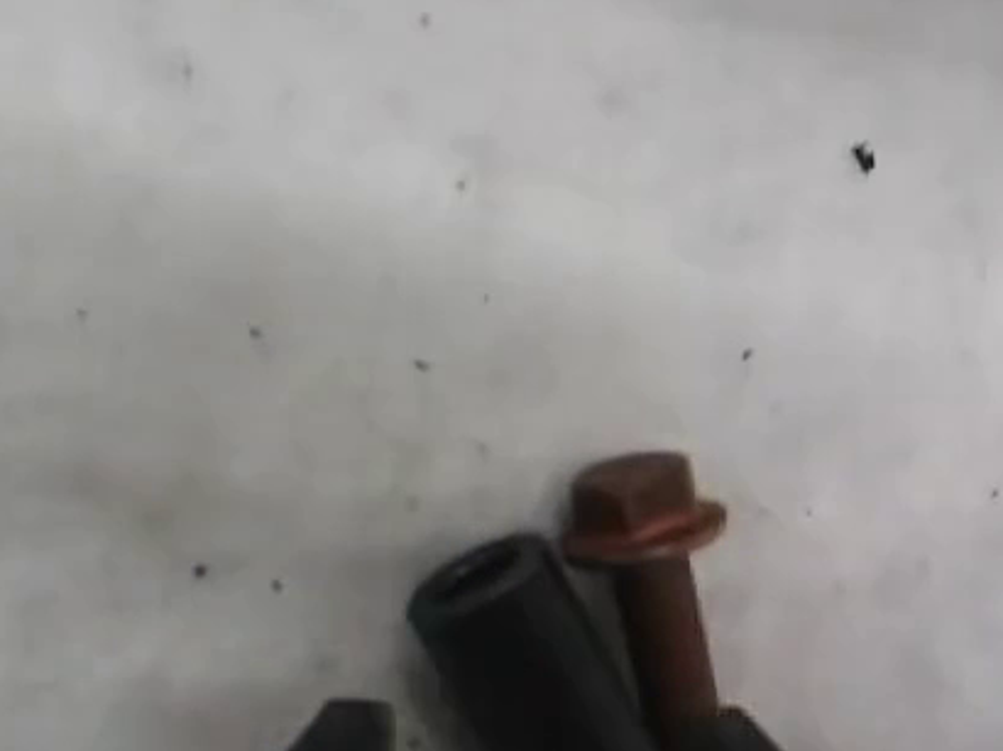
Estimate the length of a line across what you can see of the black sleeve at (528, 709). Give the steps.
Real size ≈ 1.9 cm
Edges: (475, 739), (620, 658)
Apparent size = √((620 - 475)² + (739 - 658)²) = 166 px
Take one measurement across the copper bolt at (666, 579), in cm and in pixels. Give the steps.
Real size ≈ 3.1 cm
Edges: (609, 459), (716, 682)
Apparent size = √((716 - 609)² + (682 - 459)²) = 247 px
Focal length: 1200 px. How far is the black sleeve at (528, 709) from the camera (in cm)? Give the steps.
Depth = focal length · real size / apparent size = 1200 · 1.9 / 166 = 13.7 cm
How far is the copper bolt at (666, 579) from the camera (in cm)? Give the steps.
Depth = focal length · real size / apparent size = 1200 · 3.1 / 247 = 15.1 cm
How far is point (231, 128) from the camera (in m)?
0.128
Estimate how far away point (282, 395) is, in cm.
13.1
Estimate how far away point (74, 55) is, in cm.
12.1
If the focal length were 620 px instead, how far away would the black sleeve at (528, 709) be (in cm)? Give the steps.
Depth = focal length · real size / apparent size = 620 · 1.9 / 166 = 7.1 cm
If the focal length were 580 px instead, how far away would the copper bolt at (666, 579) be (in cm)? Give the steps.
Depth = focal length · real size / apparent size = 580 · 3.1 / 247 = 7.3 cm
